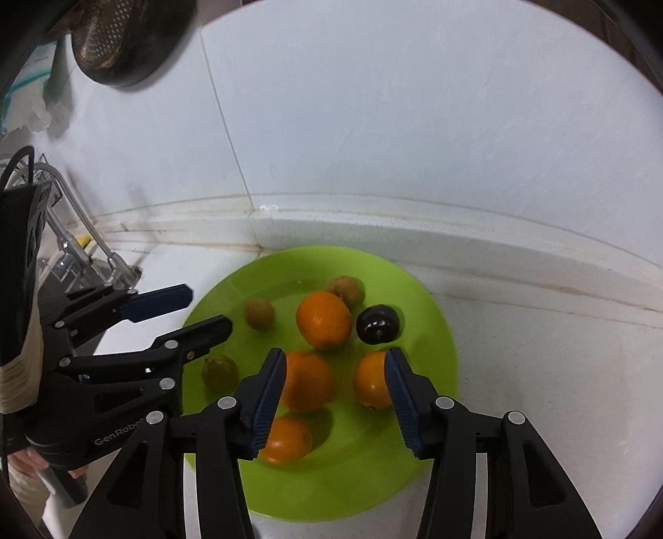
more distant: the green plate at <357, 463> or the green fruit at <219, 373>: green fruit
the large orange at <323, 317> grasp width (m): 0.035
true distance the large orange at <323, 317> to the brown speckled fruit at <259, 311> (m): 0.056
more distant: the large orange at <323, 317> or the brown speckled fruit at <259, 311>: brown speckled fruit
